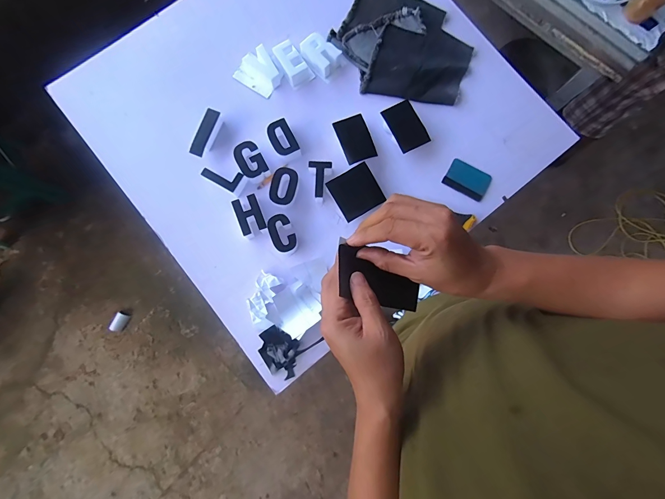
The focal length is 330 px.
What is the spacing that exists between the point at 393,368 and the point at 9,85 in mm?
1865

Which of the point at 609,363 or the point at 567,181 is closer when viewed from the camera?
the point at 609,363

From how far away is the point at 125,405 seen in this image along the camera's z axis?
53.11 inches

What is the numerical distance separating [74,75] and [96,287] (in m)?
0.984

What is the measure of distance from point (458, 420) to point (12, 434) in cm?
189.4

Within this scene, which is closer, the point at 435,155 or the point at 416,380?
the point at 416,380

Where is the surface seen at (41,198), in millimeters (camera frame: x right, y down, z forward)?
(-1284, -224, 1443)

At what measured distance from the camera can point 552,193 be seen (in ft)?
4.956

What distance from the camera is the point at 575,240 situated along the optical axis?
151.1 centimetres

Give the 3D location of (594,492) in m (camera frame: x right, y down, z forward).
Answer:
(0.155, 0.144, 0.193)

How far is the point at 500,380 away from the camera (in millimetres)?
296

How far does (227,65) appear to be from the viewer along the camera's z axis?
81.1cm

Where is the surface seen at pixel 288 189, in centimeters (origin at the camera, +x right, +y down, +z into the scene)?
(-9.7, -13.2, 71.8)

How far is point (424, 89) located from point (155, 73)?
26.23 inches

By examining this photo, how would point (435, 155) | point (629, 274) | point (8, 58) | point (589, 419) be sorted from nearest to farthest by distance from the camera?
point (589, 419) → point (629, 274) → point (435, 155) → point (8, 58)

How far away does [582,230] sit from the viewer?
4.988ft

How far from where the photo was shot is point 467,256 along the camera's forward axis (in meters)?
0.311

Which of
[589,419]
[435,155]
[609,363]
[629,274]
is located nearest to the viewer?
[589,419]

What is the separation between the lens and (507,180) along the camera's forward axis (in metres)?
0.765

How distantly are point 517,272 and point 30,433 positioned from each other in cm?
189.8

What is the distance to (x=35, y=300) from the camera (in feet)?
4.708

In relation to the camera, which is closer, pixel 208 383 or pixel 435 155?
pixel 435 155

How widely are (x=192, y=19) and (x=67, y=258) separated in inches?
48.18
